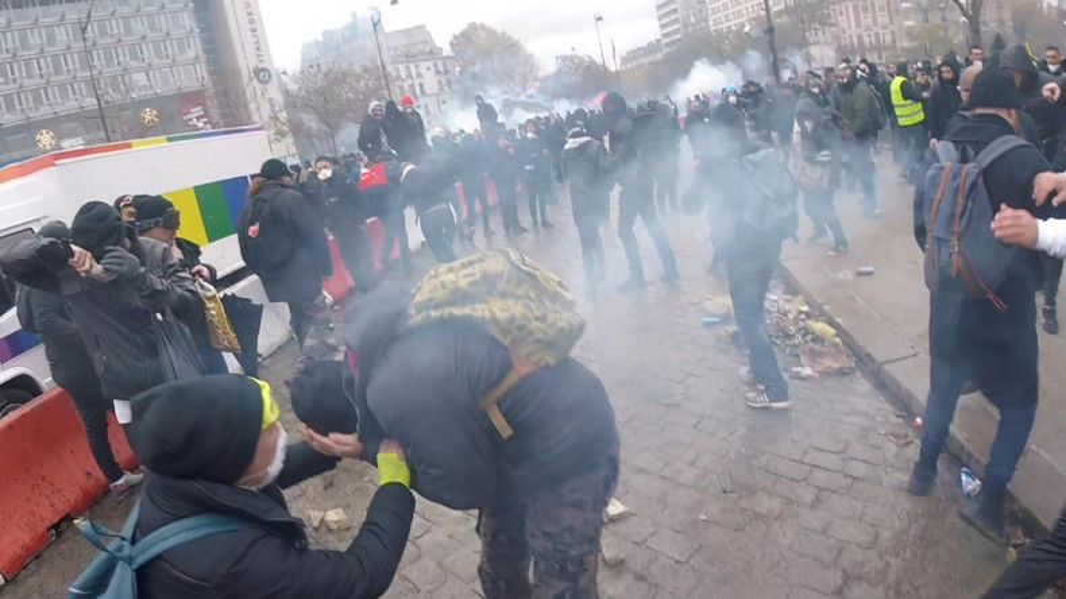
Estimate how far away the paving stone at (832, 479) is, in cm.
391.4
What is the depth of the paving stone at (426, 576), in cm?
361.3
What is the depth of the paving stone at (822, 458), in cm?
413.1
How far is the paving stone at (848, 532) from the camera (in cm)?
345.8
